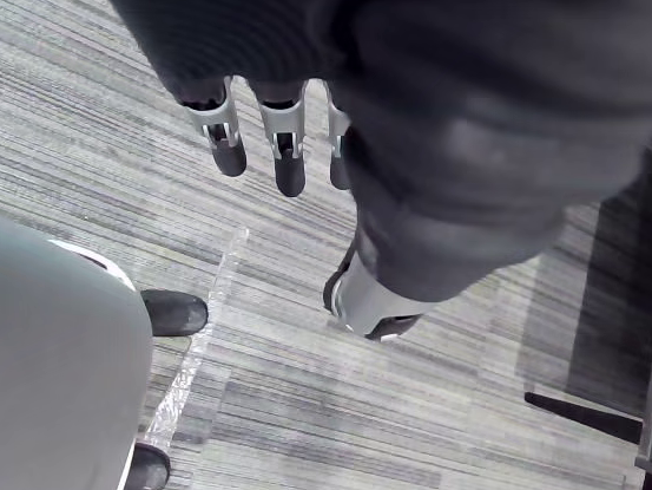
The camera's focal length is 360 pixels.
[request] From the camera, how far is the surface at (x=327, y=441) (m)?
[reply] 0.646 meters
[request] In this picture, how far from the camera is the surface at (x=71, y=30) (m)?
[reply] 0.552 meters
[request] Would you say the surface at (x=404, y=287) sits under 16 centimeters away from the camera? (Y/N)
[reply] Y
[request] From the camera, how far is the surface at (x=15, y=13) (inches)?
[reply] 20.8 inches
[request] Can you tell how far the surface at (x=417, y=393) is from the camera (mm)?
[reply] 709 millimeters
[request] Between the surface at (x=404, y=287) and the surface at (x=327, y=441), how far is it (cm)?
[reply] 64.8 centimeters
